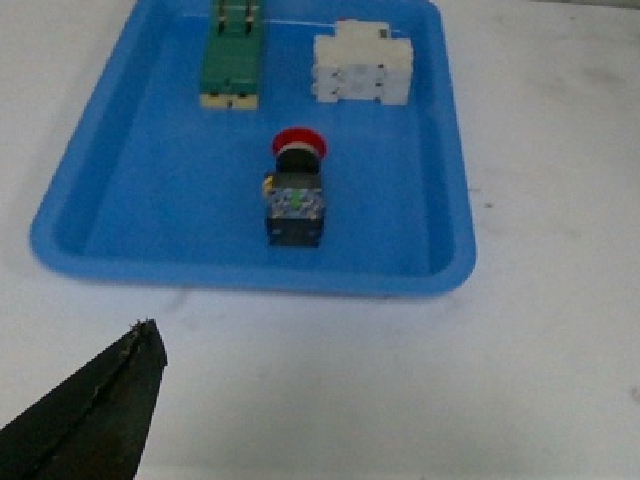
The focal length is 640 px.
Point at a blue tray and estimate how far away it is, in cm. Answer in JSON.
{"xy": [148, 191], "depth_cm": 43.3}
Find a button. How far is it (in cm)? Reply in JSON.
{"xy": [297, 191], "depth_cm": 39.9}
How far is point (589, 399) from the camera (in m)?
0.36
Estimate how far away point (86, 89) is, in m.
0.50
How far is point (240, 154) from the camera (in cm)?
46.4
